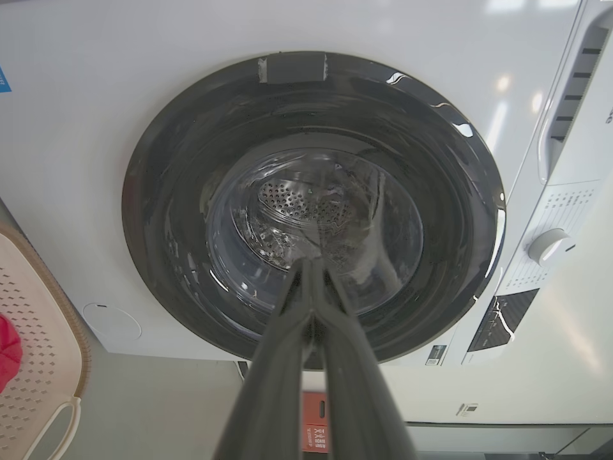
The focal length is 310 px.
Q: How much further from the lens than pixel column 435, row 87 is pixel column 564, row 424 (centimeters)? Round it.
A: 90 cm
Q: Is pixel column 192, row 416 nearer to the camera than pixel column 96, row 73, or the other way round?
A: pixel column 96, row 73
Q: What depth would a depth sensor at the camera report for pixel column 535, row 408 (centimeters)? Round it.
A: 108 cm
